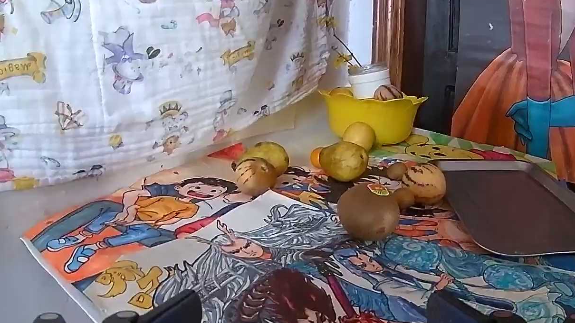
### If the arm drove the camera straight at either of the brown kiwi at column 367, row 209 or the green-yellow fruit at column 343, row 162 at the same speed, which would leave more time to stop before impact?
The green-yellow fruit

### To bring the yellow bowl at column 391, row 119 to the middle of the view, should the viewport pan left or right?
Right

